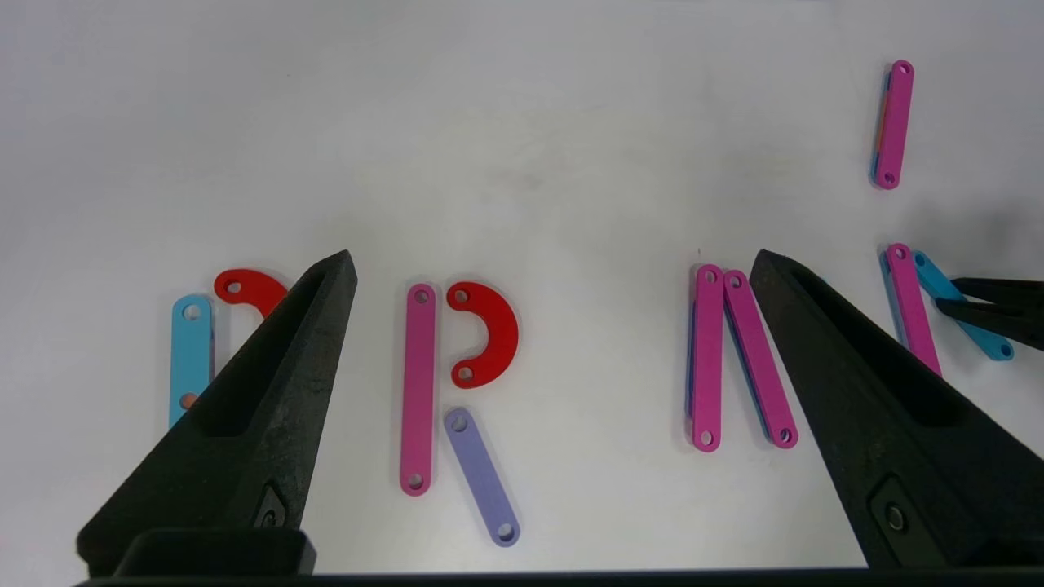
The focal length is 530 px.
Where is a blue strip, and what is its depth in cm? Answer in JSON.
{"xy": [190, 312], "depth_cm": 30.5}
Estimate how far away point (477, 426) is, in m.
0.333
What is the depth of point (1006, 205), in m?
0.465
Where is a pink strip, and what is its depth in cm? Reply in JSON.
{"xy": [422, 300], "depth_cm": 34.0}
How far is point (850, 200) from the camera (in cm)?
43.3
